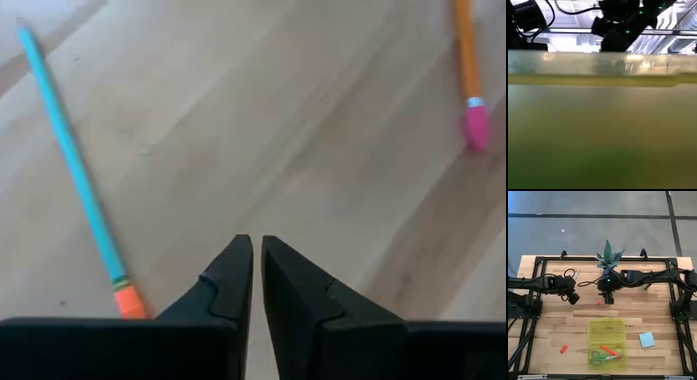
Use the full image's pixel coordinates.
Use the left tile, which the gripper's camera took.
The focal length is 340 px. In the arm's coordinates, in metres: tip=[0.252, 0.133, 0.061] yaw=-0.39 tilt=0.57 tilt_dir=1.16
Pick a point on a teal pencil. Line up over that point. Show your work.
Teal pencil: at (72, 159)
Going straight down, the gripper lands at: (249, 259)
Gap right in the image ≈ -0.096 m
Gap up in the image ≈ 0.054 m
Image right, in the arm's axes = (cos(yaw), sin(yaw)) = (cos(-0.39), sin(-0.39)) = (0.925, -0.380)
Image up, in the arm's axes = (-sin(yaw), cos(yaw)) = (0.380, 0.925)
Move = gap right × image right + gap up × image up = -0.096 × (0.925, -0.380) + 0.054 × (0.380, 0.925) = (-0.068, 0.086) m
Goal = tip + move = (0.252, 0.133) + (-0.068, 0.086) = (0.184, 0.219) m
Length of the move = √((-0.068)² + 0.086²) = 0.110 m
Lined up before the move (within 0.02 m)? 0.110 ≥ 0.02, so no
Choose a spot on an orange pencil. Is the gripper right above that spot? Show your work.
Orange pencil: at (466, 47)
Going straight down, the gripper lands at: (249, 259)
Gap right in the image ≈ 0.137 m
Gap up in the image ≈ 0.128 m
Image right, in the arm's axes = (cos(yaw), sin(yaw)) = (cos(-0.39), sin(-0.39)) = (0.925, -0.380)
Image up, in the arm's axes = (-sin(yaw), cos(yaw)) = (0.380, 0.925)
Move = gap right × image right + gap up × image up = 0.137 × (0.925, -0.380) + 0.128 × (0.380, 0.925) = (0.175, 0.066) m
Goal = tip + move = (0.252, 0.133) + (0.175, 0.066) = (0.427, 0.199) m
Length of the move = √(0.175² + 0.066²) = 0.187 m
Lined up (within 0.02 m)? 0.187 ≥ 0.02, so no
